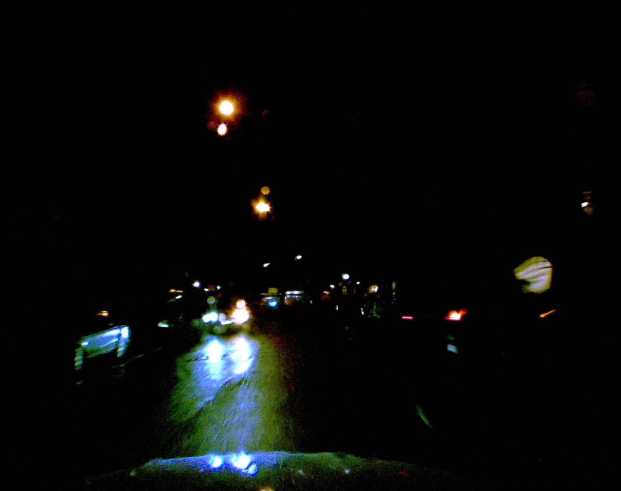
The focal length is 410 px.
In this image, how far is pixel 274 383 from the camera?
7.07m

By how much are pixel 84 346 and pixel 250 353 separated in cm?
428

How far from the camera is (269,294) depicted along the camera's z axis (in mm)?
46326

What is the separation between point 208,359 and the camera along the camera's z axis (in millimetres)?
9920

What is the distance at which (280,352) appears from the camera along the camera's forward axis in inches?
419

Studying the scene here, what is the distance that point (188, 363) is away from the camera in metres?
9.37

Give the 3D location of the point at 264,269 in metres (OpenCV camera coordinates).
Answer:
(-5.58, 2.62, 46.72)

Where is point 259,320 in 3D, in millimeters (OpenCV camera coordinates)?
(-6150, 8369, 45807)

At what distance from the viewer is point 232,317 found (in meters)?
20.1

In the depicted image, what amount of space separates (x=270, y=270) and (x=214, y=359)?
36.9m

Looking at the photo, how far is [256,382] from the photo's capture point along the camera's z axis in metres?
7.15

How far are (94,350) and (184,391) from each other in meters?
4.67

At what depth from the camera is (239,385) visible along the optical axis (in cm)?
702

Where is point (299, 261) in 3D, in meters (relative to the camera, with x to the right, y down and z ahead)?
(-1.65, 1.86, 48.82)

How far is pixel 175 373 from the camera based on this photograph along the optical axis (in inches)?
324
